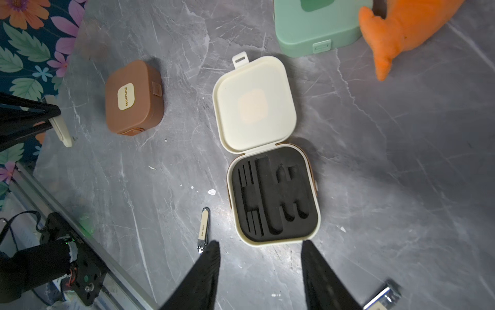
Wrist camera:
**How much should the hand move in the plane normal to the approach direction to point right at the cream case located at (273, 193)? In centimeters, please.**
You'd move 2.7cm to the right and 5.3cm down.

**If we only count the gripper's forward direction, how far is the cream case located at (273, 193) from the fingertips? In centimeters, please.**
Estimated 11.3cm.

